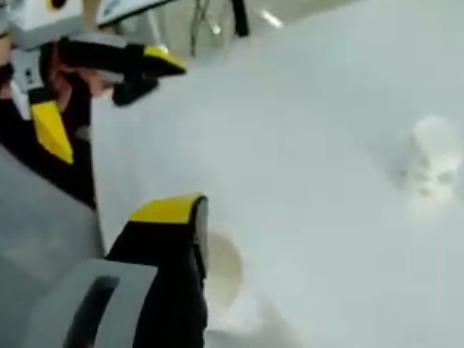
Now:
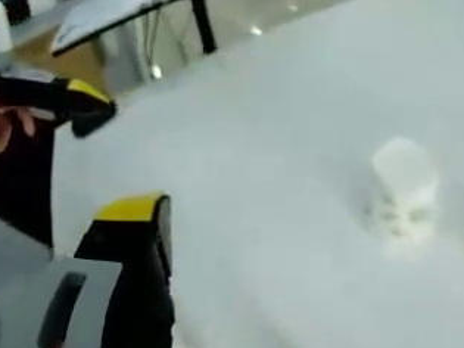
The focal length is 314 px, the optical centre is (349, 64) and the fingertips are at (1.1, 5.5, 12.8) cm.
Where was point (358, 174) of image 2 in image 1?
[390, 148]
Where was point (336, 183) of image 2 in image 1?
[369, 155]
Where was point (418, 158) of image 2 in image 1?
[445, 133]
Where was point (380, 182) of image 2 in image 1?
[418, 148]
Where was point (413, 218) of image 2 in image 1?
[440, 181]
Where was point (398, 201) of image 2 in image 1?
[432, 164]
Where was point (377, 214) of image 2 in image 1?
[412, 175]
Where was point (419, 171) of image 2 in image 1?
[446, 144]
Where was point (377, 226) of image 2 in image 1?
[410, 185]
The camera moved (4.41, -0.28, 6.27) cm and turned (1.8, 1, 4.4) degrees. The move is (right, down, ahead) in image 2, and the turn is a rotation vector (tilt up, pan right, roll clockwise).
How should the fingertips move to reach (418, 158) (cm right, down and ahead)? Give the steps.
Same point in image 1: (445, 133)
Lens distortion: too large to triangulate
Depth by eye ≈ 22.9 cm
Right of the camera ≈ 5.3 cm
Down from the camera ≈ 7.2 cm
From the fingertips = (right, down, depth) - fingertips = (5.3, 7.2, 22.9) - (1.1, 5.5, 12.8) = (4.2, 1.7, 10.1) cm
Would closing now pinch that exact spot? no
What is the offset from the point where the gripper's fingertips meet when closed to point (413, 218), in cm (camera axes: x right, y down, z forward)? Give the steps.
Same point in image 1: (440, 181)
Lens distortion: too large to triangulate
Depth by eye ≈ 22.1 cm
Right of the camera ≈ 5.0 cm
Down from the camera ≈ 12.1 cm
From the fingertips = (right, down, depth) - fingertips = (5.0, 12.1, 22.1) - (1.1, 5.5, 12.8) = (3.9, 6.6, 9.3) cm
Would closing now pinch that exact spot? no
